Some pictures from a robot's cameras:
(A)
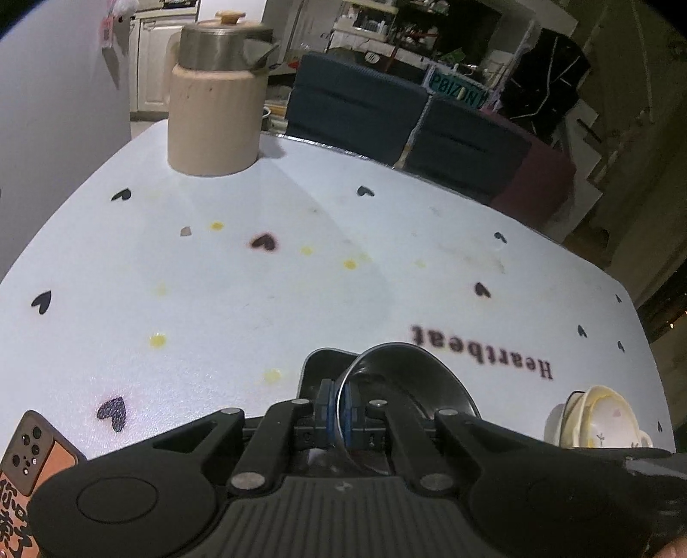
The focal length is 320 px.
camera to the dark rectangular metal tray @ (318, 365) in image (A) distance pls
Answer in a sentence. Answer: The depth is 22.7 centimetres.
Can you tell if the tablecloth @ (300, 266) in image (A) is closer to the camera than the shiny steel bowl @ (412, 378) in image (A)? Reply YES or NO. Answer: NO
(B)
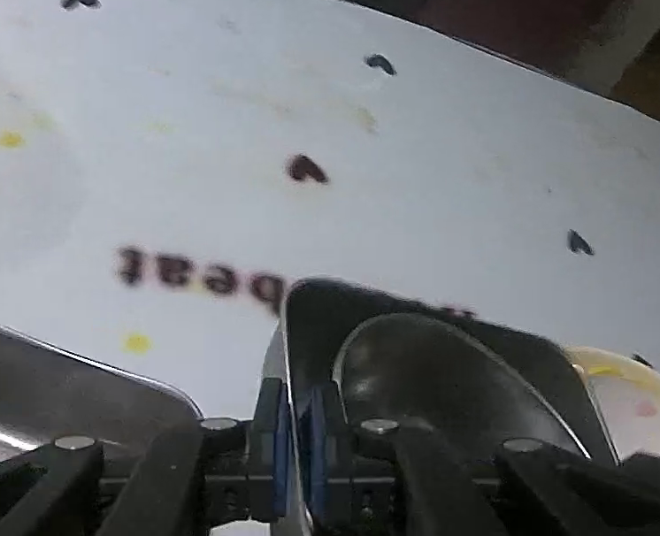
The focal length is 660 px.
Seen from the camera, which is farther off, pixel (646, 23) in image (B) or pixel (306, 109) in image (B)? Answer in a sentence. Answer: Pixel (646, 23) in image (B) is the more distant one.
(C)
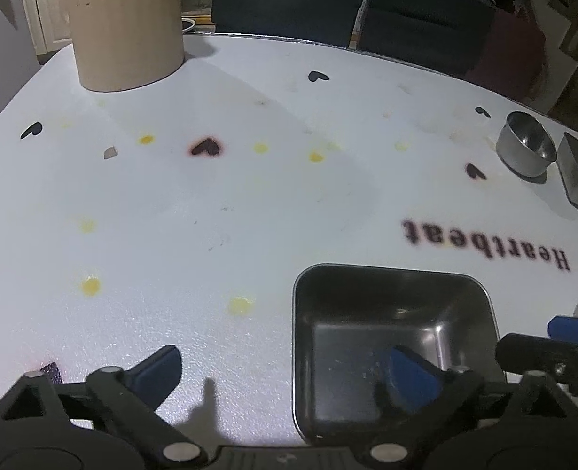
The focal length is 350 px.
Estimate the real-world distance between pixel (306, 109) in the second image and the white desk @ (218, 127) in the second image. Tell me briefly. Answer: roughly 7.7 centimetres
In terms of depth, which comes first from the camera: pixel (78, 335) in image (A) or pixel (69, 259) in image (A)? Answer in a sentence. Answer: Pixel (78, 335) in image (A) sits closer.
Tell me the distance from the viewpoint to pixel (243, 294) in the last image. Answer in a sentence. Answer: Pixel (243, 294) in the last image sits about 23.5 centimetres away.
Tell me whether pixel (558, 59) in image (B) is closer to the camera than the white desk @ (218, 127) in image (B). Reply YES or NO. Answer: NO
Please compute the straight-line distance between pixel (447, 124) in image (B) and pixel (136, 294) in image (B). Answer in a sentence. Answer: I get 31.0 centimetres.
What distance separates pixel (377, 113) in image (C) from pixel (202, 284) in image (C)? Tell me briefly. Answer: Straight line: 28.9 centimetres.
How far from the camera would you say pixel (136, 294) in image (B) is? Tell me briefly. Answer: Approximately 32.7 centimetres.
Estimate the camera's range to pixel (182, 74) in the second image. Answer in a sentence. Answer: It's 44.1 centimetres away.
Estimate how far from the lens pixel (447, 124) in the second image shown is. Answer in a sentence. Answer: It's 52.9 centimetres away.
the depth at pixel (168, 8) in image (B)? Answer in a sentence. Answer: I'd say 48.1 centimetres.
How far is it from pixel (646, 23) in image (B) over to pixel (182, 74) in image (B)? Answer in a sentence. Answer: It comes to 237.1 centimetres.
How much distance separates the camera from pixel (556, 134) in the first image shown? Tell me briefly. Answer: Approximately 145.8 centimetres.
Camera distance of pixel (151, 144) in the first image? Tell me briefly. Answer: Roughly 40.4 centimetres from the viewpoint.
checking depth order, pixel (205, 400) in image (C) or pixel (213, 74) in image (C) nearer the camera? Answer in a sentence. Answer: The nearer one is pixel (205, 400) in image (C).
